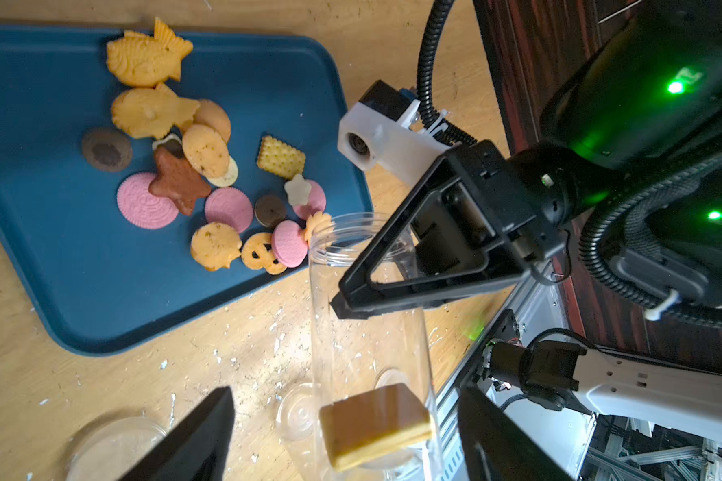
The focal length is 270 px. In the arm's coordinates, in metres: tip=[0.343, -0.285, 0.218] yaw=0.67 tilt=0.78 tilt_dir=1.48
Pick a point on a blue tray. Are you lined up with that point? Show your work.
Blue tray: pixel (25, 147)
Spot straight below the gripper: (221, 314)
Offset right in the picture ≈ -0.132 m
Offset up in the picture ≈ 0.123 m
Picture right, in the arm's axes = (cos(yaw), sin(yaw)) = (cos(0.67), sin(0.67)) = (0.784, 0.621)
Picture up, in the arm's axes = (-sin(yaw), cos(yaw)) = (-0.621, 0.784)
Move = offset right × picture right + offset up × picture up = -0.132 × (0.784, 0.621) + 0.123 × (-0.621, 0.784) = (-0.180, 0.014) m
New position = tip + move = (0.343, -0.285) + (-0.180, 0.014) = (0.163, -0.271) m
Distance to move = √((-0.180)² + 0.014²) = 0.181 m
Lined up (within 0.02 m)? 0.181 ≥ 0.02, so no
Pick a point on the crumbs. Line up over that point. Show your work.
Crumbs: pixel (275, 342)
Spot straight below the gripper: (221, 314)
Offset right in the picture ≈ 0.055 m
Offset up in the picture ≈ -0.032 m
Picture right, in the arm's axes = (cos(yaw), sin(yaw)) = (cos(0.67), sin(0.67)) = (0.784, 0.621)
Picture up, in the arm's axes = (-sin(yaw), cos(yaw)) = (-0.621, 0.784)
Move = offset right × picture right + offset up × picture up = 0.055 × (0.784, 0.621) + (-0.032) × (-0.621, 0.784) = (0.063, 0.009) m
New position = tip + move = (0.343, -0.285) + (0.063, 0.009) = (0.406, -0.276) m
Distance to move = √(0.063² + 0.009²) = 0.064 m
Lined up before the move (within 0.02 m)? 0.064 ≥ 0.02, so no
